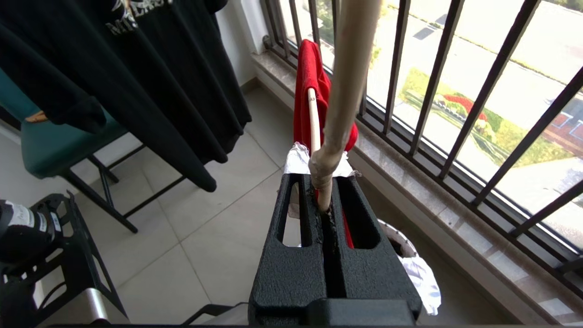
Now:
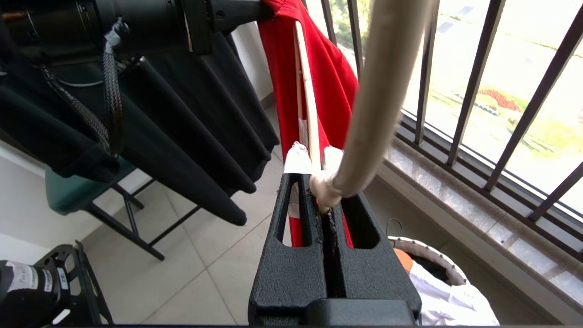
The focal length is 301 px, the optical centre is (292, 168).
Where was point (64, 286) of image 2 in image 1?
[57, 228]
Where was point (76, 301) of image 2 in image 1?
[68, 242]
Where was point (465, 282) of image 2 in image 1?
[415, 254]
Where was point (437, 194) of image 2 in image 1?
[399, 180]
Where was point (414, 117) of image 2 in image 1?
[383, 109]
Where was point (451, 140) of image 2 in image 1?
[413, 132]
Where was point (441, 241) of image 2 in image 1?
[400, 223]
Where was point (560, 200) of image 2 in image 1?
[495, 187]
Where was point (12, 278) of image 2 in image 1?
[12, 214]
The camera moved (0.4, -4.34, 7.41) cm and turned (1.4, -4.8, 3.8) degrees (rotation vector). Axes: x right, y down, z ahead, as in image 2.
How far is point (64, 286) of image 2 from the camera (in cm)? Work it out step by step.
Same point in image 1: (57, 228)
Lens distortion: small
Without the rotation = (57, 228) rotated by (-1.4, 4.8, -3.8) degrees = (98, 246)
Disparity in y = 246 - 286 = -40 px
Pixels from centre = 246 - 168 = 78 px
Depth = (focal length × move down - pixels from centre × move ahead) / disparity = (301 × (-4.34) - 78 × 7.41) / (-40) = (-1306.34 - 577.98) / (-40) = -1884.32 / (-40) = 47.1 cm
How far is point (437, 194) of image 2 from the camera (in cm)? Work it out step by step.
Same point in image 1: (399, 180)
Lens distortion: small
Without the rotation = (399, 180) rotated by (-1.4, 4.8, -3.8) degrees = (429, 180)
Disparity in y = 180 - 194 = -14 px
Pixels from centre = 180 - 168 = 12 px
Depth = (focal length × move down - pixels from centre × move ahead) / disparity = (301 × (-4.34) - 12 × 7.41) / (-14) = (-1306.34 - 88.92) / (-14) = -1395.26 / (-14) = 99.7 cm
